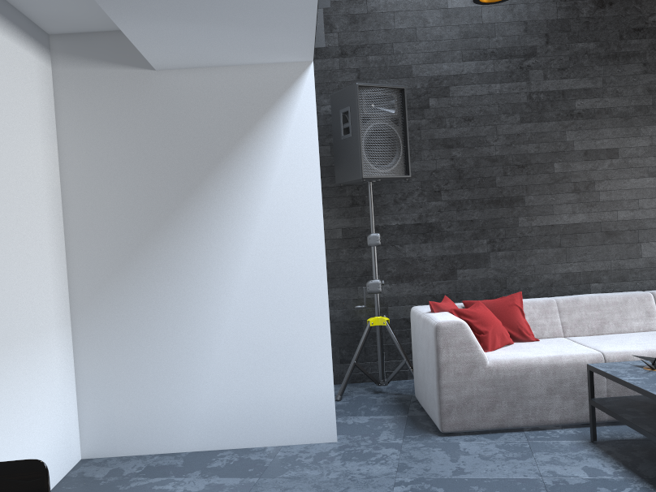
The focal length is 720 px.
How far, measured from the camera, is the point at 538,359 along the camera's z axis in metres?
4.25

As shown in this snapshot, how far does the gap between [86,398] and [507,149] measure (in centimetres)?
374

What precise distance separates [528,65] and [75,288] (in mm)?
3932

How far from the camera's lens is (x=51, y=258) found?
3925 mm

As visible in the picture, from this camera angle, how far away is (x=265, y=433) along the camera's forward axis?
13.9ft

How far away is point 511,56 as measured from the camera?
5.88 m

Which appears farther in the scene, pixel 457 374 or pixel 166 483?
pixel 457 374

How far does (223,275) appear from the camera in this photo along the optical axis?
166 inches

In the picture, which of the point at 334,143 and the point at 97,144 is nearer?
the point at 97,144

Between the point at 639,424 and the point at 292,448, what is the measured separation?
1862mm

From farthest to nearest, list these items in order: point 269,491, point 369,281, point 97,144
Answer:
point 369,281, point 97,144, point 269,491

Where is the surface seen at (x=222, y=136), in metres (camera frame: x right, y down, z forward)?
(-0.61, -0.64, 4.20)

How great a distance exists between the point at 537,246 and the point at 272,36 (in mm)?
3189

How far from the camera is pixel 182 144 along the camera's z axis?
13.7 feet

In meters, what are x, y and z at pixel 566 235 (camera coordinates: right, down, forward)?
(1.94, -0.08, 5.92)

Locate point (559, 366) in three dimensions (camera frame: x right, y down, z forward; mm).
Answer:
(1354, 705, 4233)

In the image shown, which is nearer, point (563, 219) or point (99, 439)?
point (99, 439)

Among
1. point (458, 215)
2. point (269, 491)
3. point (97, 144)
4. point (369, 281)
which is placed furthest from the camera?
point (458, 215)

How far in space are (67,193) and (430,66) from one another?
10.2 ft

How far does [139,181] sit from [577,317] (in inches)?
119

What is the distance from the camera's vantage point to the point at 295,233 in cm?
422

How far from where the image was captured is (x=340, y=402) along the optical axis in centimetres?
525

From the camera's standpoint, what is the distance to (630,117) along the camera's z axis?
5.93 metres
